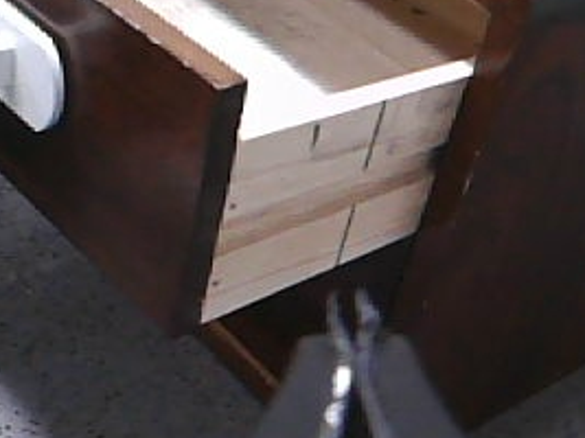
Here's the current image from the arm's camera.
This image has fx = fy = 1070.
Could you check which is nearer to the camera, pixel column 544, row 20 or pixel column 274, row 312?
pixel column 544, row 20
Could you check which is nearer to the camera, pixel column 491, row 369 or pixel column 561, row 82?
pixel column 561, row 82
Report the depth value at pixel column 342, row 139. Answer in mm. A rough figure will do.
304
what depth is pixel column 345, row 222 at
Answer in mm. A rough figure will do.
330
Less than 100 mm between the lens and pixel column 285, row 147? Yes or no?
no
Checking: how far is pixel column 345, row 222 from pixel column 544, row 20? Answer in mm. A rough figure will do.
87
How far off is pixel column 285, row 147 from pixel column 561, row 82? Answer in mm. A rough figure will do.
109
